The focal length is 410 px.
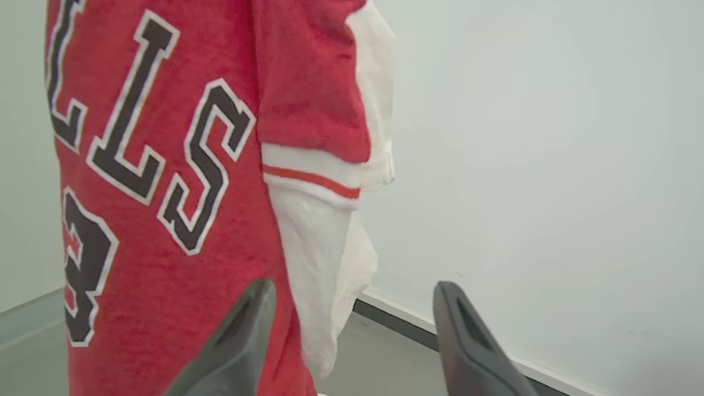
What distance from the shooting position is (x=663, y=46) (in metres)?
0.507

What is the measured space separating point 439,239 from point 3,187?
78.6 centimetres

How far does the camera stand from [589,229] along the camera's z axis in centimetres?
59.9

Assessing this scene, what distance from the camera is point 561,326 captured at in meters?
0.656

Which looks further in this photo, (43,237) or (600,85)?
(43,237)

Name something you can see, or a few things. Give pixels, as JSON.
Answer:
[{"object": "hanging jersey", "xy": [160, 185]}]

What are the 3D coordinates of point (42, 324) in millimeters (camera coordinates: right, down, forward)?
(-647, 259, 795)

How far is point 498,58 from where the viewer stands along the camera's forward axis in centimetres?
62.9

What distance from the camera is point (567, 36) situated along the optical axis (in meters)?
0.569

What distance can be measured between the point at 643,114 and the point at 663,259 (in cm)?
20.6

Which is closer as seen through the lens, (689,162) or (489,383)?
(489,383)

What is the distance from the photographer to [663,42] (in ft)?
1.661

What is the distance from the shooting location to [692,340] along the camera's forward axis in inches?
21.26

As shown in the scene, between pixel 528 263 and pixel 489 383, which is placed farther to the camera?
pixel 528 263

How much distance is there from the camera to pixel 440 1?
66.3 cm

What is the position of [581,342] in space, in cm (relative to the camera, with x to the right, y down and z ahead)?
(39.1, 24.3, 63.9)

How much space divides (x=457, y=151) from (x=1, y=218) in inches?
32.08

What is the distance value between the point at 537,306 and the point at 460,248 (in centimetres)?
16.8
